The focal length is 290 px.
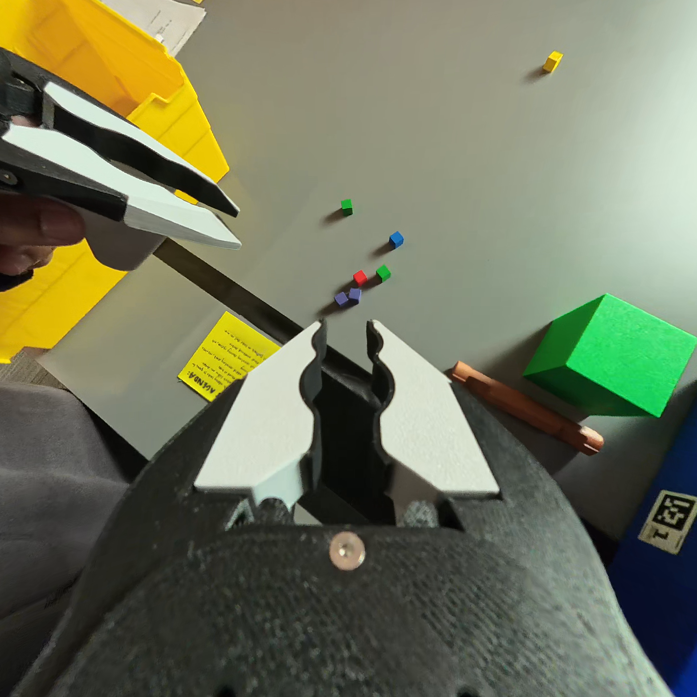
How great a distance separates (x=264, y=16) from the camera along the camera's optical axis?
0.366m

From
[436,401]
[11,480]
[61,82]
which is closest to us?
[436,401]

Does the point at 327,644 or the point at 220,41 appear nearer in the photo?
the point at 327,644

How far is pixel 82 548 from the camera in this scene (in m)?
0.228

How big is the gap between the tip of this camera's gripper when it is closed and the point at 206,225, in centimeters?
10.2

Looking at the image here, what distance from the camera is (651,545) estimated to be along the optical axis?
19.8cm

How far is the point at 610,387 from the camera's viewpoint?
0.189 m

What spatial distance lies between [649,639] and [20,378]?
67.2cm

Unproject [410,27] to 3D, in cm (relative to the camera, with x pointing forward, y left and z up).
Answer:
(34.2, -7.2, 37.5)

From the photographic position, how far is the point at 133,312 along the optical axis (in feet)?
0.984

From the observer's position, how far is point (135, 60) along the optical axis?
26.9cm

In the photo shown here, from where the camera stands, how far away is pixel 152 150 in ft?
0.552

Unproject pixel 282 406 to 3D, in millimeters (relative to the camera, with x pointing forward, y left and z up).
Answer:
(84, 19, -17)

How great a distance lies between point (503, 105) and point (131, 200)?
0.368 meters

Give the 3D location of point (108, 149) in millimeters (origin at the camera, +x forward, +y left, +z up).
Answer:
(161, 132, 110)

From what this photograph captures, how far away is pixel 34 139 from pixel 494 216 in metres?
0.321

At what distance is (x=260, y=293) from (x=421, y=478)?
26.3 centimetres

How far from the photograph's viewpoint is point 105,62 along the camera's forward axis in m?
0.326

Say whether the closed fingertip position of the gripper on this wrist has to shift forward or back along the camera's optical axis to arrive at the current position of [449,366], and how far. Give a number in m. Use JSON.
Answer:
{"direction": "forward", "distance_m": 0.108}

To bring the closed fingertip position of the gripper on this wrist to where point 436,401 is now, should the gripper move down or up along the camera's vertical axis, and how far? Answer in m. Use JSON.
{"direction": "down", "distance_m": 0.030}

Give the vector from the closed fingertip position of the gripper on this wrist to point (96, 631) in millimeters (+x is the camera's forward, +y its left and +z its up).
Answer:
(-109, 38, -57)

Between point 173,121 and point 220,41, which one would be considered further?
point 220,41

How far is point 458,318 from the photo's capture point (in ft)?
0.882

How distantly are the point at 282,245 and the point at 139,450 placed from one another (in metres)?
0.238

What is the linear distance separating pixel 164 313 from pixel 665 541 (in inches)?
17.29

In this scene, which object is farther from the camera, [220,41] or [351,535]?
[220,41]

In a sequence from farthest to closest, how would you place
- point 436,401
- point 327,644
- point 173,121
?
point 173,121 → point 436,401 → point 327,644
